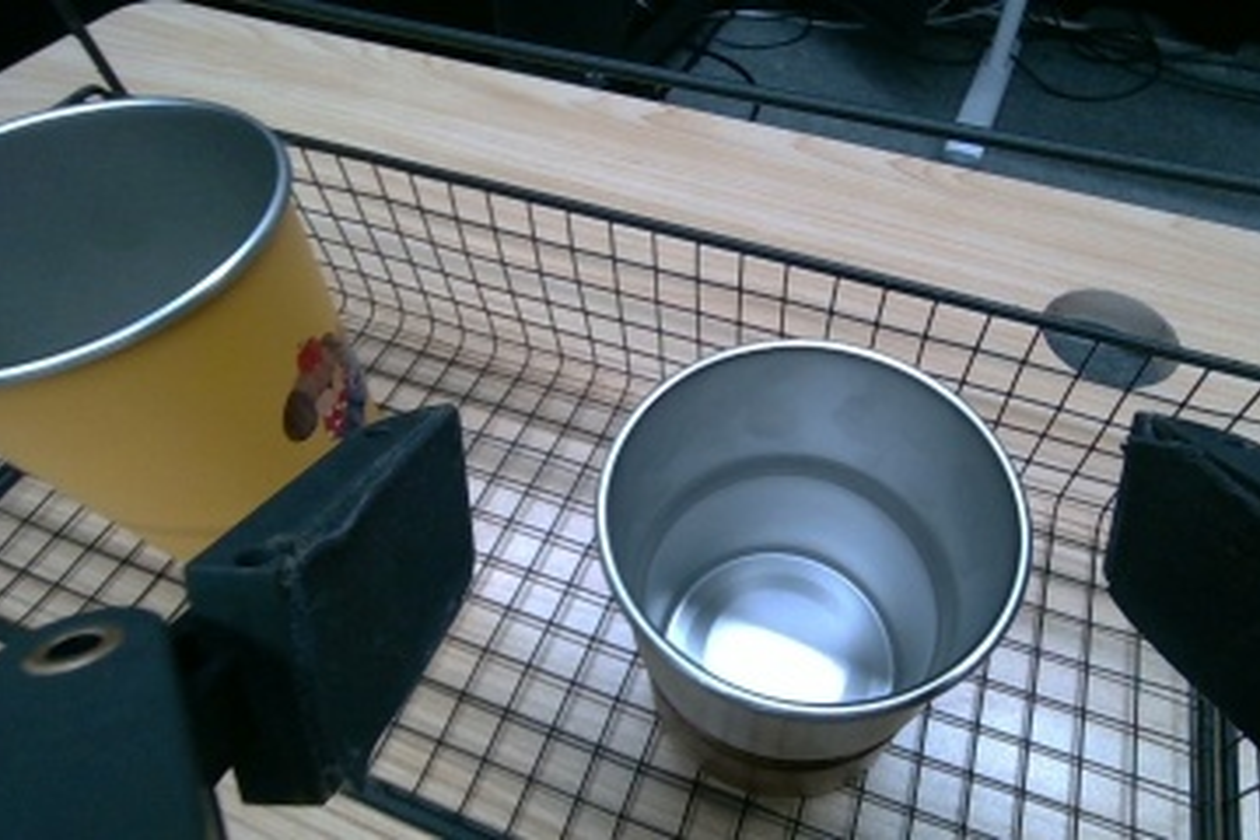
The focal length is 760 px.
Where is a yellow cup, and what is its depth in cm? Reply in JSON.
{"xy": [176, 390], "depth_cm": 14.1}
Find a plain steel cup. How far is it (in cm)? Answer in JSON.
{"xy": [813, 516], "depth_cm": 19.9}
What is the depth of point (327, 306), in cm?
17.6
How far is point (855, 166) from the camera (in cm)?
34.5
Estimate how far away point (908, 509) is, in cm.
17.8
